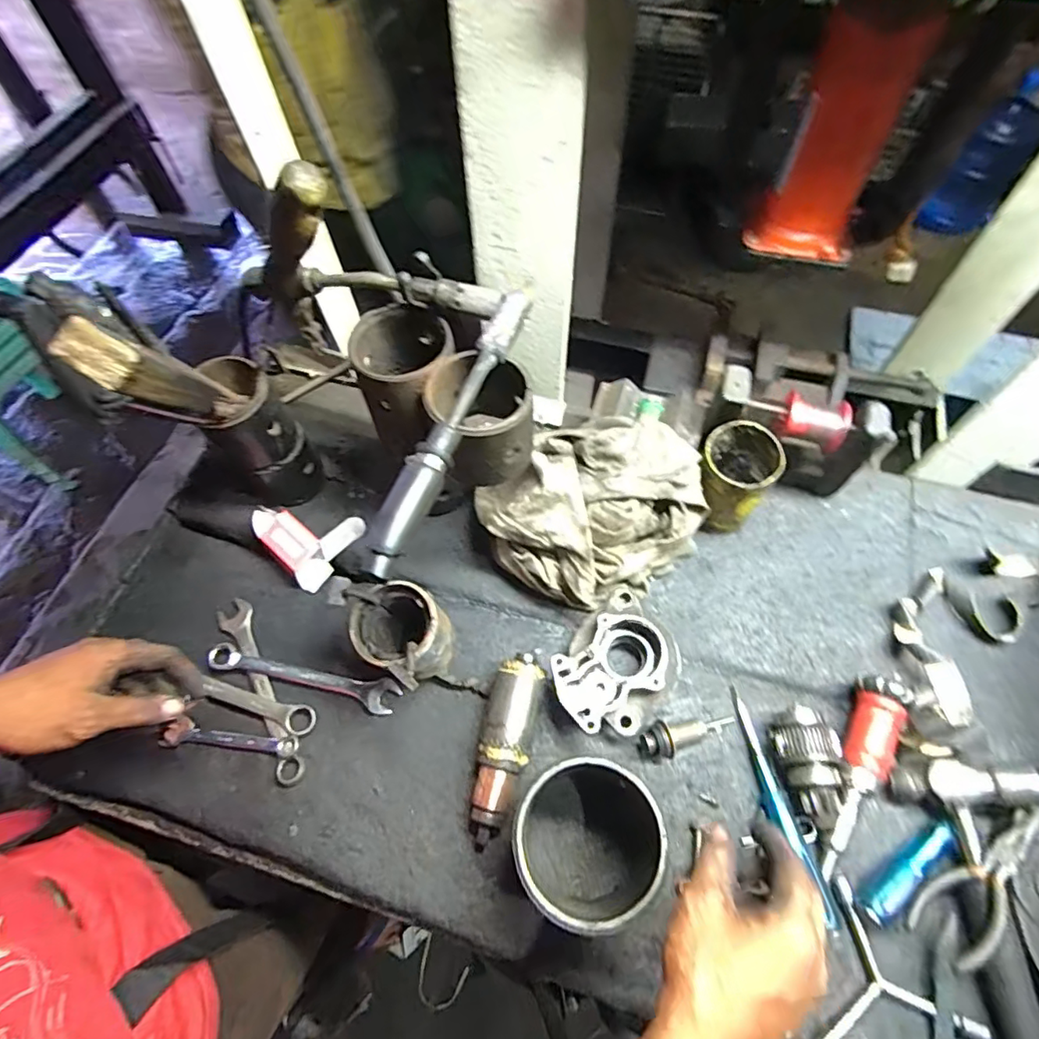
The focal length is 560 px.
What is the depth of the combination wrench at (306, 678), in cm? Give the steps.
Edges: (207, 654), (399, 696)
Actual size across the view: about 20.1 cm
Size in the image = sqrt((399 - 207)^2 + (696 - 654)^2) = 197 px
Distance = focal length * actual size / size in the image = 560 * 20.1 / 197 = 57.1 cm
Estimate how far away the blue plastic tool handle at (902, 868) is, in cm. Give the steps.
Edges: (864, 916), (952, 828)
Actual size across the view: about 10.3 cm
Size in the image = sqrt((952 - 864)^2 + (916 - 828)^2) = 124 px
Distance = focal length * actual size / size in the image = 560 * 10.3 / 124 = 46.5 cm
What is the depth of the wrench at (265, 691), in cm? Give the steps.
Edges: (232, 602), (299, 781)
Actual size across the view: about 19.4 cm
Size in the image = sqrt((299 - 232)^2 + (781 - 602)^2) = 191 px
Distance = focal length * actual size / size in the image = 560 * 19.4 / 191 = 56.9 cm
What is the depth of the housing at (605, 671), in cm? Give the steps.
Edges: (570, 719), (661, 628)
Actual size across the view: about 12.4 cm
Size in the image = sqrt((661 - 570)^2 + (719 - 628)^2) = 129 px
Distance = focal length * actual size / size in the image = 560 * 12.4 / 129 = 53.8 cm
